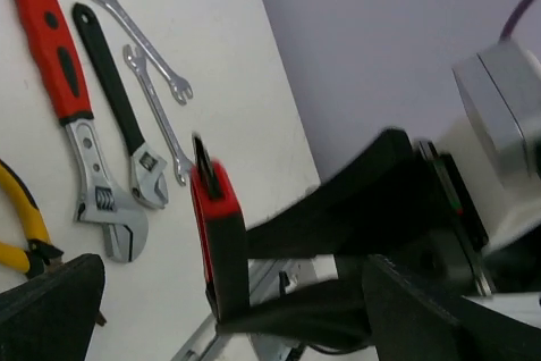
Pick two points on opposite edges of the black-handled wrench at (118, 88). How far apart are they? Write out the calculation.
Actual size ~ 18.5 cm
Endpoints: (91, 9), (160, 208)
Size in the image = sqrt((160 - 91)**2 + (208 - 9)**2) = 211 px
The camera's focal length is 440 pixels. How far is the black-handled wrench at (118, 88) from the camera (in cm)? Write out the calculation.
Distance from the camera = focal length * actual size / size in the image = 440 * 18.5 / 211 = 38.6 cm
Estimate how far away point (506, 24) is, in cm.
58.9
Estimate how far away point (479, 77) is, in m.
0.155
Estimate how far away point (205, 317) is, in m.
0.464
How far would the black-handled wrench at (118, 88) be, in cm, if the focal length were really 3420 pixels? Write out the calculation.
Distance from the camera = focal length * actual size / size in the image = 3420 * 18.5 / 211 = 299.9 cm
